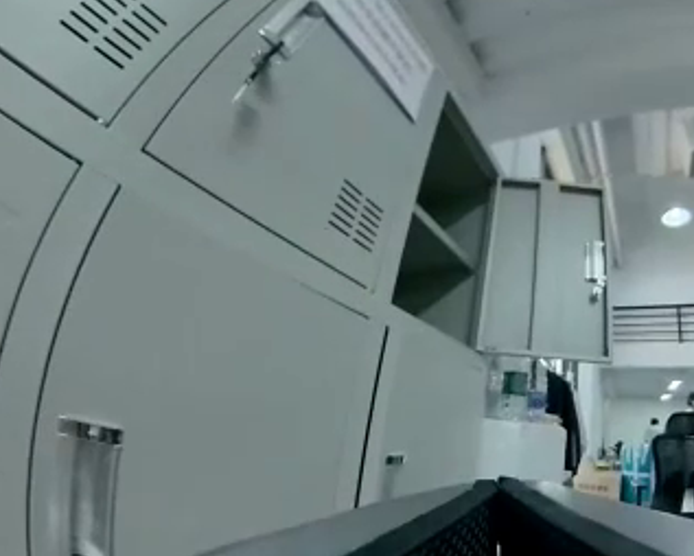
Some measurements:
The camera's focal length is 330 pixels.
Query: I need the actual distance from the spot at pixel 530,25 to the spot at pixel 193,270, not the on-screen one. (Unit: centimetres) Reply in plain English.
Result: The real-world distance between the spot at pixel 530,25 and the spot at pixel 193,270 is approximately 171.8 centimetres.
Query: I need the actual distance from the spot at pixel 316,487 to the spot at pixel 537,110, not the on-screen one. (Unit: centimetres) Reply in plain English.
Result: The real-world distance between the spot at pixel 316,487 and the spot at pixel 537,110 is approximately 166.3 centimetres.
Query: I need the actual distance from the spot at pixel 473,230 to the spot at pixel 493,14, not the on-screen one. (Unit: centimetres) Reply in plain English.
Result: The real-world distance between the spot at pixel 473,230 and the spot at pixel 493,14 is approximately 126.7 centimetres.
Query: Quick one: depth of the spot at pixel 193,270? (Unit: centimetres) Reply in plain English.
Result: The camera is separated from the spot at pixel 193,270 by 26.4 centimetres.
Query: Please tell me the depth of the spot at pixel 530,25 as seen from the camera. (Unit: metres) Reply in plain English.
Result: The spot at pixel 530,25 sits 1.179 metres from the camera.
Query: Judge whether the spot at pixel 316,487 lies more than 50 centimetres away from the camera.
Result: No
